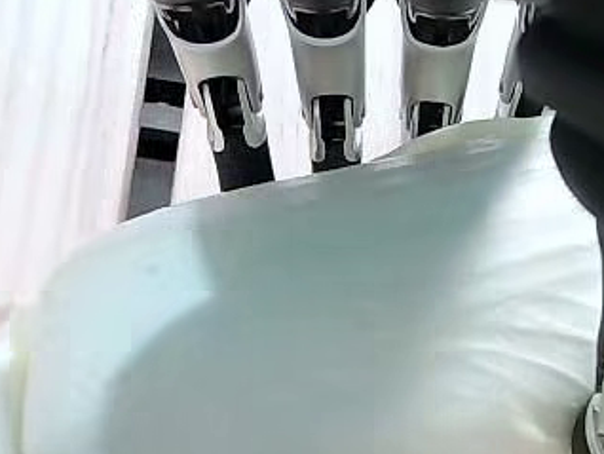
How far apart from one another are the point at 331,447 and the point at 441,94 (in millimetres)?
88

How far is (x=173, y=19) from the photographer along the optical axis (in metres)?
0.123

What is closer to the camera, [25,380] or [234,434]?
[234,434]

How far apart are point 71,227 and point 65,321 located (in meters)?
0.045

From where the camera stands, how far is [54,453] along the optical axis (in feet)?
0.374

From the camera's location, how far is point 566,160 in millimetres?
58

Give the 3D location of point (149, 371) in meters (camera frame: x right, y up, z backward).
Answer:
(-0.028, -0.027, -0.113)

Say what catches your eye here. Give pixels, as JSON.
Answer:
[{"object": "cabbage", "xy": [337, 415]}]

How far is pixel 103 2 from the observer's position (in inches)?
7.00

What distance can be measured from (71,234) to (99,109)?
0.035 meters

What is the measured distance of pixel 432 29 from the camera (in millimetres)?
126

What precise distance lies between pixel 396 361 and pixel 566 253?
0.038m

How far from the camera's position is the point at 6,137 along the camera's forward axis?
17.0 centimetres

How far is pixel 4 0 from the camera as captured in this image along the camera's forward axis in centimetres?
17.7

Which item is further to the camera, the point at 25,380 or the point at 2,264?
the point at 2,264

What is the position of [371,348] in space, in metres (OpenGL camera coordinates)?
(0.013, -0.022, -0.107)

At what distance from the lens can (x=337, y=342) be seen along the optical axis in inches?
4.16

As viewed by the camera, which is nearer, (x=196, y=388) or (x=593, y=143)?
(x=593, y=143)
